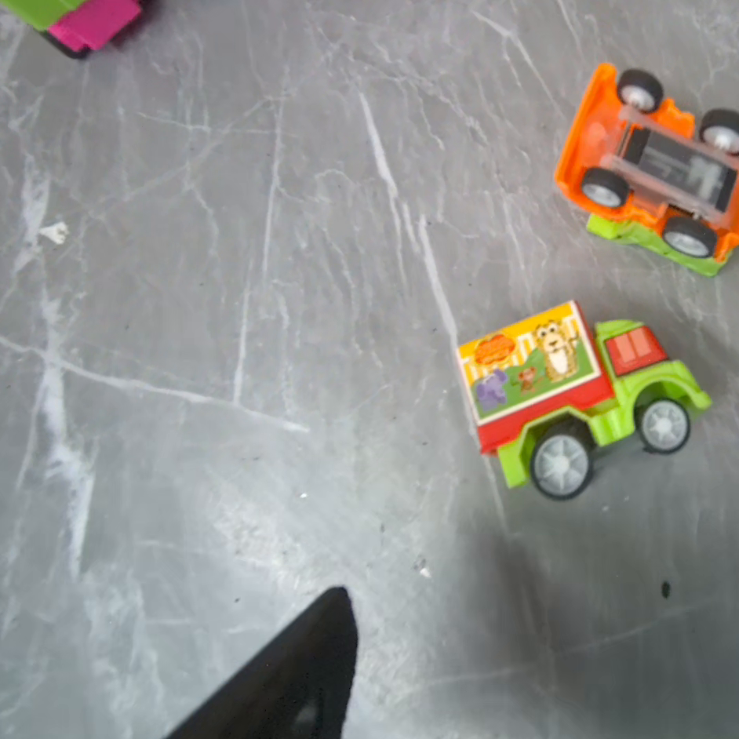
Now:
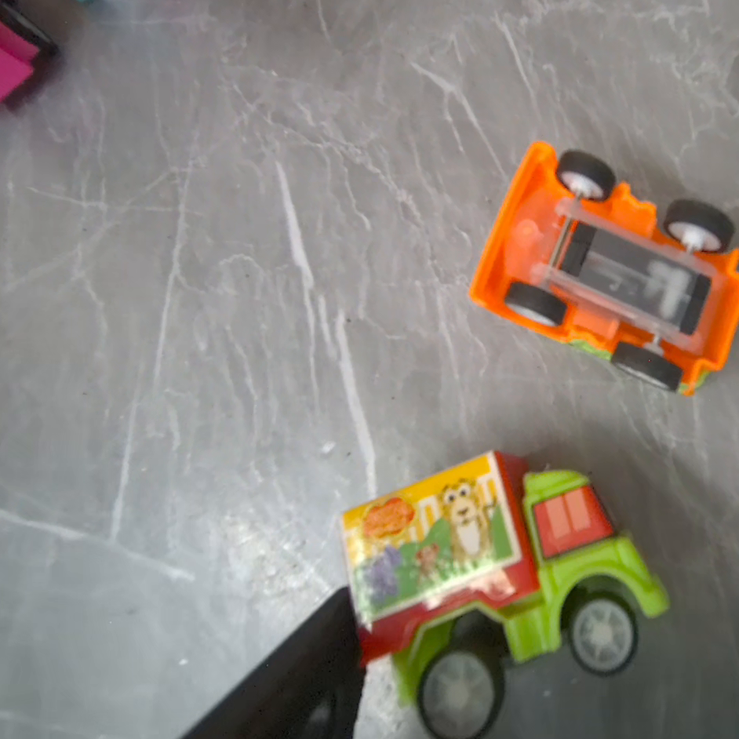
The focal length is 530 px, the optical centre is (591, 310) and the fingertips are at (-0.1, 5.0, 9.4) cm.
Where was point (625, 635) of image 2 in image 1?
[681, 426]
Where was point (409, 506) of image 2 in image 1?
[510, 340]
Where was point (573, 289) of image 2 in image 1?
[634, 174]
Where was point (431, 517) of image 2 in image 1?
[528, 347]
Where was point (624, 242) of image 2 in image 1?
[671, 141]
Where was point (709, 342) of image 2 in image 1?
[736, 220]
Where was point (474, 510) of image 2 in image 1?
[561, 342]
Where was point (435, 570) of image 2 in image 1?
[534, 385]
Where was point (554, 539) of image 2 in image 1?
[623, 362]
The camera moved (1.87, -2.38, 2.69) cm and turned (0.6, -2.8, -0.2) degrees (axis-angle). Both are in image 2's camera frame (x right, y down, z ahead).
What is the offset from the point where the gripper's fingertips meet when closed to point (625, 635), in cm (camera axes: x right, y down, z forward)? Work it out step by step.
Same point in image 1: (681, 426)
Lens distortion: small
Without the rotation = (681, 426) rotated by (-0.6, 2.8, 0.2) degrees = (708, 433)
Disparity in y = 433 - 635 = -202 px
Pixels from centre = 433 - 310 = 123 px
Depth = (focal length · move down - pixels from centre · move ahead) / disparity = (530 · (-2.38) - 123 · 2.69) / (-202) = (-1261.4 - 330.87) / (-202) = -1592.27 / (-202) = 7.9 cm
Right of the camera ≈ 0.5 cm
Down from the camera ≈ 4.5 cm
From the fingertips = (right, down, depth) - fingertips = (0.5, 4.5, 7.9) - (-0.1, 5.0, 9.4) = (0.6, -0.5, -1.5) cm
Is that point where the fingertips would close? maybe
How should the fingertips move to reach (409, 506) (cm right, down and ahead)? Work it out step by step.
Same point in image 1: (510, 340)
Lens distortion: small
Without the rotation = (510, 340) rotated by (-0.6, 2.8, 0.2) degrees = (536, 345)
Disparity in y = 345 - 506 = -161 px
Pixels from centre = 345 - 310 = 35 px
Depth = (focal length · move down - pixels from centre · move ahead) / disparity = (530 · (-2.38) - 35 · 2.69) / (-161) = (-1261.4 - 94.15) / (-161) = -1355.55 / (-161) = 8.4 cm
Right of the camera ≈ -2.9 cm
Down from the camera ≈ 2.9 cm
From the fingertips = (right, down, depth) - fingertips = (-2.9, 2.9, 8.4) - (-0.1, 5.0, 9.4) = (-2.8, -2.1, -1.0) cm
Is that point where the fingertips would close? no
